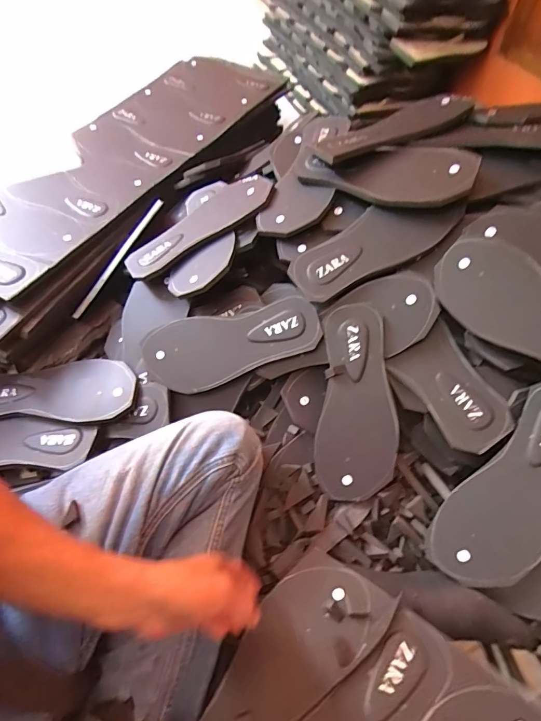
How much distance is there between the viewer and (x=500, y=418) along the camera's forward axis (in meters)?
0.466

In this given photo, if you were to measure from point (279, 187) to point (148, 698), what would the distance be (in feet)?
2.069

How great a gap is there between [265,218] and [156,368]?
268 millimetres

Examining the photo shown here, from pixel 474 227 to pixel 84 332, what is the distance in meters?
0.583

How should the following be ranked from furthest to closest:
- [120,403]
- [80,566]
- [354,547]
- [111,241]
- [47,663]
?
[111,241]
[120,403]
[354,547]
[47,663]
[80,566]

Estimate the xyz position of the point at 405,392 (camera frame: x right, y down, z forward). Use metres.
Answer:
(0.174, 0.042, 0.514)

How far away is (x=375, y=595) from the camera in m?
0.416

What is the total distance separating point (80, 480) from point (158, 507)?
0.096 m

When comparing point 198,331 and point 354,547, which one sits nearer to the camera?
point 354,547

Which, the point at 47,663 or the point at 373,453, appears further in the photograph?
the point at 373,453

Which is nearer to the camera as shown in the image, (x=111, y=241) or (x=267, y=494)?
(x=267, y=494)

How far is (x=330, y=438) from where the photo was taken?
0.513m

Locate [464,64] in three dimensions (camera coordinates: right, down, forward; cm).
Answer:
(42.0, -64.2, 85.9)

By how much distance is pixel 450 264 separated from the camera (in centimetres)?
49.7

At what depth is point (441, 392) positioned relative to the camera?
498 mm

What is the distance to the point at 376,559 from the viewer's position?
47.8cm

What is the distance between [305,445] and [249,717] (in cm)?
28.4

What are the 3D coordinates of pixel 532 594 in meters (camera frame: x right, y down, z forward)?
(0.279, 0.249, 0.422)

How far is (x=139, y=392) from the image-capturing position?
1.817 feet

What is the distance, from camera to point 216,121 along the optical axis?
0.785m

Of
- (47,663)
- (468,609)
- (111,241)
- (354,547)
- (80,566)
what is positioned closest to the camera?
(80,566)

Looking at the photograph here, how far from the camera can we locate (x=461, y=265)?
0.490 m

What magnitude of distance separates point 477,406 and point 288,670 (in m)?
0.350
